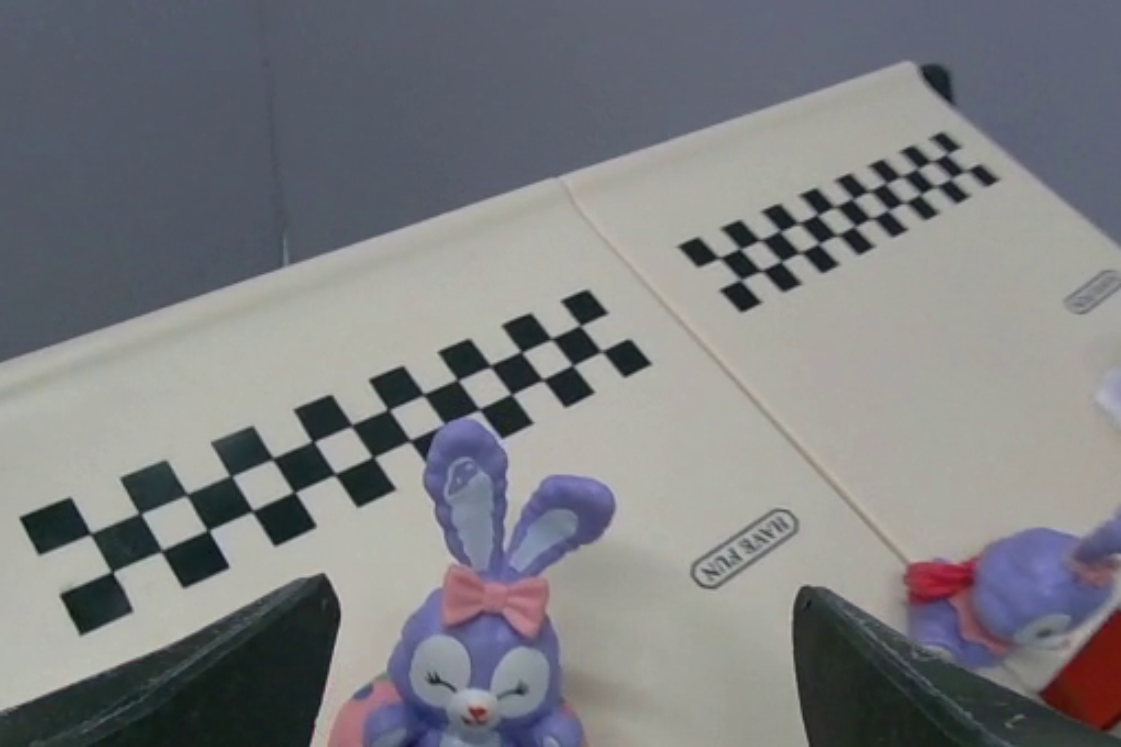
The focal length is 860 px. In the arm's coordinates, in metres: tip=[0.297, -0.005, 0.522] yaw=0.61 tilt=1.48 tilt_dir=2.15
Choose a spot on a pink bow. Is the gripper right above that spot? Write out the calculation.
Pink bow: at (469, 596)
Where the gripper would land: (521, 673)
Error right in the picture ≈ -0.014 m
Error up in the picture ≈ 0.012 m
Picture right, in the arm's axes = (cos(yaw), sin(yaw)) = (cos(0.61), sin(0.61)) = (0.820, 0.573)
Picture up, in the arm's axes = (-sin(yaw), cos(yaw)) = (-0.573, 0.820)
Move = error right × picture right + error up × picture up = -0.014 × (0.820, 0.573) + 0.012 × (-0.573, 0.820) = (-0.018, 0.002) m
New position = tip + move = (0.297, -0.005) + (-0.018, 0.002) = (0.279, -0.003) m
Length of the move = √((-0.018)² + 0.002²) = 0.018 m
Lined up (within 0.02 m)? 0.018 < 0.02, so yes
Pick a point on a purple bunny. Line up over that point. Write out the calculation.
Purple bunny: at (473, 666)
Where the gripper would land: (521, 673)
Error right in the picture ≈ -0.010 m
Error up in the picture ≈ 0.001 m
Picture right, in the arm's axes = (cos(yaw), sin(yaw)) = (cos(0.61), sin(0.61)) = (0.820, 0.573)
Picture up, in the arm's axes = (-sin(yaw), cos(yaw)) = (-0.573, 0.820)
Move = error right × picture right + error up × picture up = -0.010 × (0.820, 0.573) + 0.001 × (-0.573, 0.820) = (-0.009, -0.005) m
New position = tip + move = (0.297, -0.005) + (-0.009, -0.005) = (0.288, -0.010) m
Length of the move = √((-0.009)² + (-0.005)²) = 0.010 m
Already lined up (within 0.02 m)? 0.010 < 0.02, so yes
